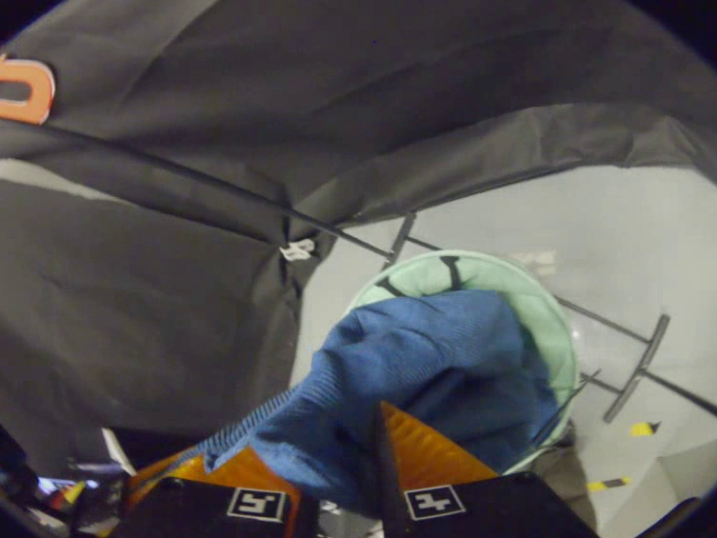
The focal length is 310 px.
How far does pixel (574, 181) sit from pixel (348, 143)? (Unit: inches) Just the number.
Answer:
20.4
Need the closer of pixel (574, 181) and pixel (473, 168) to the camera.
Answer:
pixel (574, 181)
If I drew a straight line from pixel (282, 151) to pixel (565, 128), how long would it be? (Unit: inches) Just the number.
Answer:
26.3
How much distance lies between pixel (387, 118) and pixel (491, 429), point to point? (Unit: inches) Just the number.
Answer:
24.8
